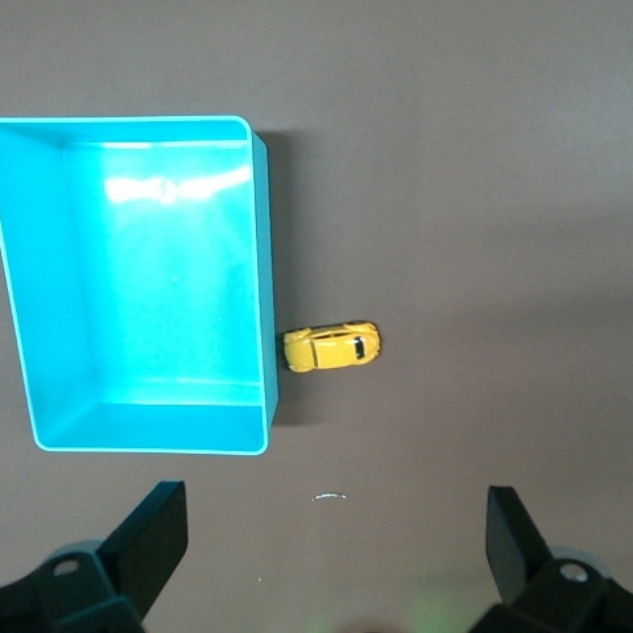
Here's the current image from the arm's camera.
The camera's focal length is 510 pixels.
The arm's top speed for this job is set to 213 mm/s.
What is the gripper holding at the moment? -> Nothing, its jaws are empty
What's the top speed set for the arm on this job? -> The arm's top speed is set to 213 mm/s.
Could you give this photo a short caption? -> Toy car beside a blue bin
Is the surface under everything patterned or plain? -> Plain, greyish-brown
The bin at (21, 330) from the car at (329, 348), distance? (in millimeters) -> 302 millimeters
